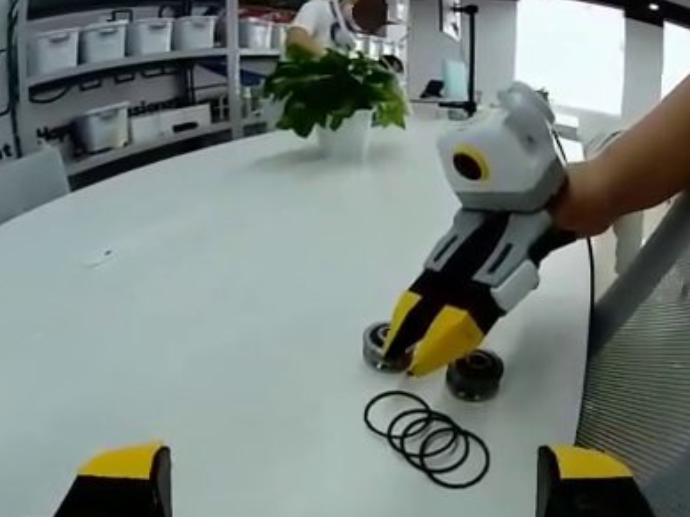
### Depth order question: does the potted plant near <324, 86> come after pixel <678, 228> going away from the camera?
Yes.

